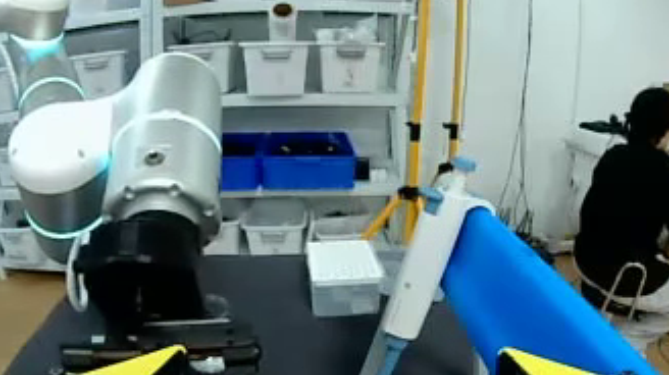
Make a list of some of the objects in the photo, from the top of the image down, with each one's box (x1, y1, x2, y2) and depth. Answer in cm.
- white storage bin: [165, 41, 235, 94], 175.9 cm
- white storage bin: [241, 43, 308, 96], 170.8 cm
- white storage bin: [320, 43, 383, 92], 178.8 cm
- white storage bin: [71, 51, 126, 100], 170.3 cm
- blue storage bin: [261, 132, 355, 190], 185.0 cm
- blue storage bin: [220, 132, 263, 192], 184.6 cm
- white storage bin: [241, 200, 308, 255], 204.3 cm
- white storage bin: [204, 220, 241, 255], 207.1 cm
- white storage bin: [306, 240, 383, 318], 61.5 cm

